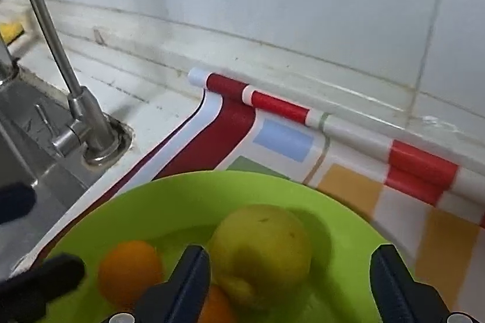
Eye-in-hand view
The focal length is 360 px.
Q: Determine whether the large yellow-green fruit is narrower than 0.075 m.
A: Yes
Q: Which one is more in the foreground, the faucet near 88,127 or the large yellow-green fruit?
A: The large yellow-green fruit
Q: Estimate the distance between the camera and the orange near 131,266. Measure in metres.
A: 0.16 m
